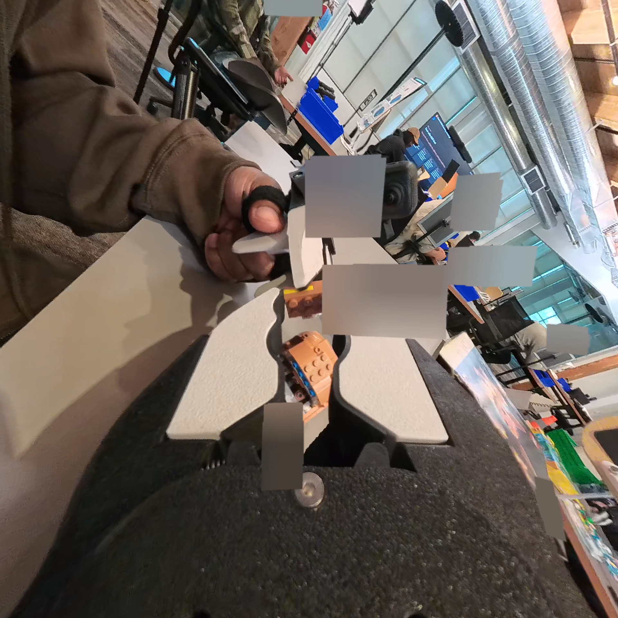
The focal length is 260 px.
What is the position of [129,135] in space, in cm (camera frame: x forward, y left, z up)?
(21.7, 15.0, 14.5)

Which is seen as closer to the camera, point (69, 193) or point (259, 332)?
point (259, 332)

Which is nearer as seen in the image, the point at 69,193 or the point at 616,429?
the point at 69,193

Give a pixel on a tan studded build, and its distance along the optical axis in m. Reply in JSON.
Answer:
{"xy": [309, 371], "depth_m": 0.194}

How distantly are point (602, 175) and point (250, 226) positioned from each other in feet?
21.138

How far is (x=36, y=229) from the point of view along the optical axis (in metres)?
0.888

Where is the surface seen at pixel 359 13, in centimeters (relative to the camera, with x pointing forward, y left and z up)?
(365.7, -70.6, 416.5)

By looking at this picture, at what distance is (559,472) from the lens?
3.994ft

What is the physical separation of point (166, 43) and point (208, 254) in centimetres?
341.5

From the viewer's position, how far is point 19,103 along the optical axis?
199 mm

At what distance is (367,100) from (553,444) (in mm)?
4744

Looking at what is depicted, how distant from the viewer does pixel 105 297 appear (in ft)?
0.578

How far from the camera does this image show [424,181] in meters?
4.043

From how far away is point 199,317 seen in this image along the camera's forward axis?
21.9 cm

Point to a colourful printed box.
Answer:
(495, 398)

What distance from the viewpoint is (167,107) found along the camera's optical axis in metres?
1.795

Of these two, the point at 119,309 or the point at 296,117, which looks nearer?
the point at 119,309

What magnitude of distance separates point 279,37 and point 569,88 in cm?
397.3

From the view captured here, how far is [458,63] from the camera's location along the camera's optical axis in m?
4.842
